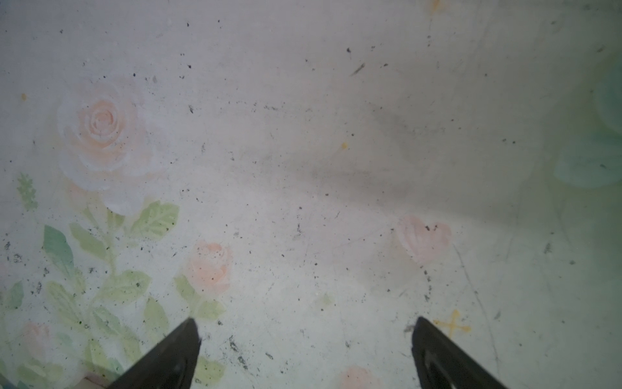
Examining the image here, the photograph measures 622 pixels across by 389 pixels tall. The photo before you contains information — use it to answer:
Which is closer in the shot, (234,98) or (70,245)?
(234,98)

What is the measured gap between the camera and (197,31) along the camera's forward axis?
0.170m

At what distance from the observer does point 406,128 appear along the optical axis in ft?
0.504

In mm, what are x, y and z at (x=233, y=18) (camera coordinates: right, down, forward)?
(-54, -132, 164)

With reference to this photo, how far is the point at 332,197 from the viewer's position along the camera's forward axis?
0.167m

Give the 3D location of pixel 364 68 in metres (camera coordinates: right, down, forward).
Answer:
(0.042, -0.091, 0.154)

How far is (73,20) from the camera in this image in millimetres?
185

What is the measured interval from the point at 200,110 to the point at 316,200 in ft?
0.380

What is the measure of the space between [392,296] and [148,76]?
10.13 inches

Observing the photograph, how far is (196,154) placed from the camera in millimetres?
181

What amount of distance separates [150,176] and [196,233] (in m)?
0.061

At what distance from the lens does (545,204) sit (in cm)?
14.5

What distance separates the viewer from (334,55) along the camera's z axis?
0.511 ft

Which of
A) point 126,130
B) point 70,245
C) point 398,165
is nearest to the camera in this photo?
point 398,165

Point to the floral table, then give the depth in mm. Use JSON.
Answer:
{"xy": [302, 169], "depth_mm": 168}

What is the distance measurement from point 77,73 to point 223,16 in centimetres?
14.1

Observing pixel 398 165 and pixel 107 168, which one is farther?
pixel 107 168

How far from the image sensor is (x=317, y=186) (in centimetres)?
16.8
